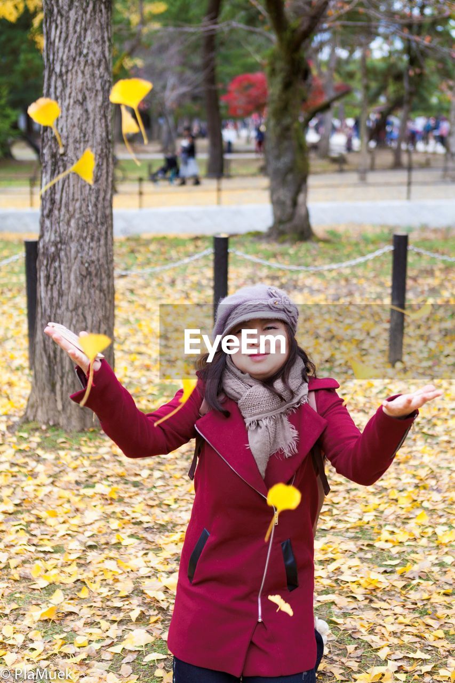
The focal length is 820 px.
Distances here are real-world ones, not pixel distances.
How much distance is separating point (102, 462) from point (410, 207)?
40.9 feet

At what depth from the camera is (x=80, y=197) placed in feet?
18.4

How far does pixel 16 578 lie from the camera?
411cm

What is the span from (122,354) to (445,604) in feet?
16.3

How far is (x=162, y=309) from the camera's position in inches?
400

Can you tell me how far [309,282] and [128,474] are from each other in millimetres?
6275

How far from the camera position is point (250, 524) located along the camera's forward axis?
8.66 ft

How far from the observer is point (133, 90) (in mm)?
2619

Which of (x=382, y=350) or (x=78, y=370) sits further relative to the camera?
(x=382, y=350)

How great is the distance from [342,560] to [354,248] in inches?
382

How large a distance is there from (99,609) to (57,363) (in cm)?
234

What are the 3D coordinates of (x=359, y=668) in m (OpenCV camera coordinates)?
(0.56, 1.39, 3.47)

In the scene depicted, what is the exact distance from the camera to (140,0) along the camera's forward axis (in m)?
17.5

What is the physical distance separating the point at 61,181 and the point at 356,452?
3.69 m

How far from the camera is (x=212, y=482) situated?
8.80 feet

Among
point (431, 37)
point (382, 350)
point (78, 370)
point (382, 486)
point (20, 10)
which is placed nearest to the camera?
point (78, 370)

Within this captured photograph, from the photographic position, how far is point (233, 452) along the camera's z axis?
2.65m

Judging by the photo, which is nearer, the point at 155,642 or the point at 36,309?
the point at 155,642

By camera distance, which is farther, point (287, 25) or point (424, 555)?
point (287, 25)

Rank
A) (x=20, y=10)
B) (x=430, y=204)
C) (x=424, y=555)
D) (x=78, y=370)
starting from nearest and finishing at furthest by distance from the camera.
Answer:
(x=78, y=370)
(x=424, y=555)
(x=20, y=10)
(x=430, y=204)

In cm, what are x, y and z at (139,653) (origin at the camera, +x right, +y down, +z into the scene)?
(-38, 136, 357)

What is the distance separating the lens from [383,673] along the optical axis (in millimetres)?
3391

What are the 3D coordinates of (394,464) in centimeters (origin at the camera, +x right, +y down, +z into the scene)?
(116, 85, 566)
